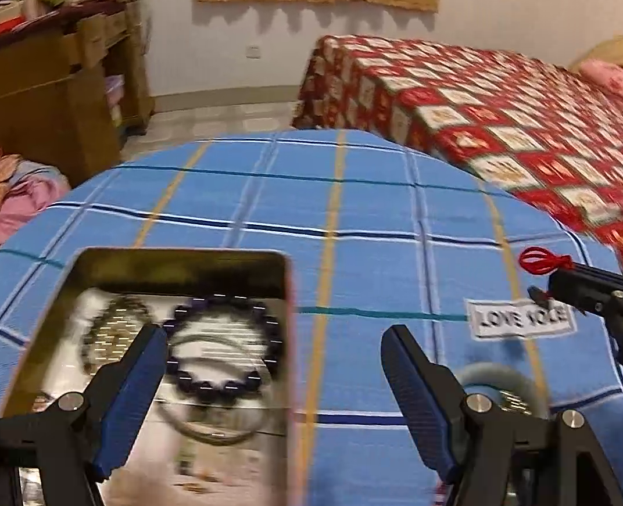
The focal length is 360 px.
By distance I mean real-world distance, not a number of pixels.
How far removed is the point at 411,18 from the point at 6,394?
251.4 centimetres

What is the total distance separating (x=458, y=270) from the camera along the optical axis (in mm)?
272

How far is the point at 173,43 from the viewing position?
5.726 ft

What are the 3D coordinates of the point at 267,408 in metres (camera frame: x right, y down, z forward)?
(-0.023, 0.086, 0.184)

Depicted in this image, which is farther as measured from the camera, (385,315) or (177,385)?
(385,315)

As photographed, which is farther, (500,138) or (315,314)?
(500,138)

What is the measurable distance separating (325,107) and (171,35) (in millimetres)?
1242

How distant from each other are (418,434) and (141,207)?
30.3 cm

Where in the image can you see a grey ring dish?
(502,387)

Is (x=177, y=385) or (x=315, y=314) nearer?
(x=177, y=385)

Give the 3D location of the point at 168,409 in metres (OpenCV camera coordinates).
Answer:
(-0.078, 0.089, 0.176)

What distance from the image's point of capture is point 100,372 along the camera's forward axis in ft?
0.260

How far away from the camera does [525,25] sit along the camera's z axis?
1912 millimetres

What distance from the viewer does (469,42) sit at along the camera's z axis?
6.641 feet

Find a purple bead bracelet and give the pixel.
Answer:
(226, 341)

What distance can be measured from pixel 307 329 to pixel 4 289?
0.810ft

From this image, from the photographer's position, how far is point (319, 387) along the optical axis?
7.94 inches

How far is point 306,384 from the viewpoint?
0.203 m

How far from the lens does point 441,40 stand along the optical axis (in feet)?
6.611
